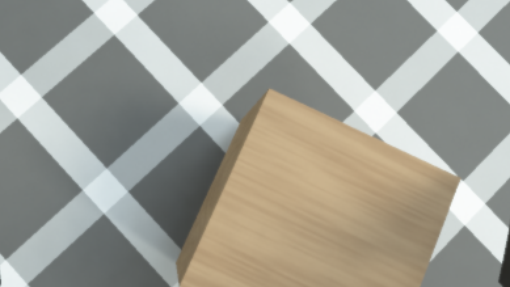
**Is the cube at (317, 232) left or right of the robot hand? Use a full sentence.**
Relative to the gripper, the cube at (317, 232) is on the right.

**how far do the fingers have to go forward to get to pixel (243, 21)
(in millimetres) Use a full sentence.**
Only counting the approach direction, pixel (243, 21) is forward of the fingertip plane by 70 millimeters.

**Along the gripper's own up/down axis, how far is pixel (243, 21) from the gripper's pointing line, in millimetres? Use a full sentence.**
In end-effector coordinates, the vertical delta from the gripper's pointing axis to pixel (243, 21) is 32 millimeters up.

